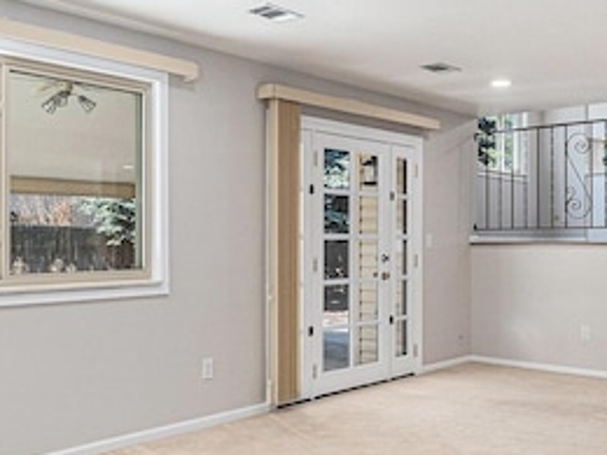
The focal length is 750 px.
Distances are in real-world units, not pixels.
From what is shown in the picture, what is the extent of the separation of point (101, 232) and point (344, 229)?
214 cm

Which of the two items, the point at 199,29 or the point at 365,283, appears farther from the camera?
the point at 365,283

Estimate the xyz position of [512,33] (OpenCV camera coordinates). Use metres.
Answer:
(1.30, -1.20, 4.64)

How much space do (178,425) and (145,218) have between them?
1.33 meters

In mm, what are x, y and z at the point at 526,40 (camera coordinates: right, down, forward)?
(1439, -1202, 4814)

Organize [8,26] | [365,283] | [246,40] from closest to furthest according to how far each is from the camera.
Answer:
[8,26] < [246,40] < [365,283]

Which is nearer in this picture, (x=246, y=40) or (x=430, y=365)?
(x=246, y=40)

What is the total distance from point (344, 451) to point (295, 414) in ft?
3.15

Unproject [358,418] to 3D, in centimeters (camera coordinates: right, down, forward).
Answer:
(38, 132, 516)

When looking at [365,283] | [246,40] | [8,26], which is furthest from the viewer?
[365,283]

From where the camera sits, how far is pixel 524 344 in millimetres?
7230

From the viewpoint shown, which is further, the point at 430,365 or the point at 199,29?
the point at 430,365

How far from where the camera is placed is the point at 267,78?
5421 millimetres

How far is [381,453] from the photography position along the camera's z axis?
431 cm

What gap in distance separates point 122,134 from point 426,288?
3.39 m

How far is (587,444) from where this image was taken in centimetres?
448

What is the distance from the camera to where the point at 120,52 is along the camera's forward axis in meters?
4.42

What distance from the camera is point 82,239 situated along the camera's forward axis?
4.48 meters

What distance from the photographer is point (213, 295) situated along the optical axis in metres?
5.04

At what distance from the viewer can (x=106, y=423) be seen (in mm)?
4397

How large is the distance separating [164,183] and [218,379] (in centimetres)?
137

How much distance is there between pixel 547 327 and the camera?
7062 millimetres

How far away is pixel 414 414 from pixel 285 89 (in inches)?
97.2
